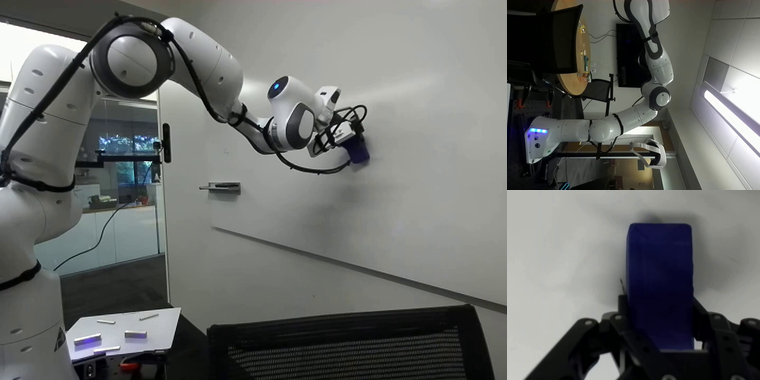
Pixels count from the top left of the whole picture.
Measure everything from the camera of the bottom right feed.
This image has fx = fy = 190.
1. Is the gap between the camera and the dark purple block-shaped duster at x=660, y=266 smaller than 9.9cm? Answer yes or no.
no
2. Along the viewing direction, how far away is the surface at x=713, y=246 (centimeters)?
around 18.7cm
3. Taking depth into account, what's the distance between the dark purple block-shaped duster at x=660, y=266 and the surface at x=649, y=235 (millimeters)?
around 24mm
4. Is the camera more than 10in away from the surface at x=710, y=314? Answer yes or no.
no
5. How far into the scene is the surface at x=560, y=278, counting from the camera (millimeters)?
around 178mm
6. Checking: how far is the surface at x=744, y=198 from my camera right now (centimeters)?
around 17.9cm
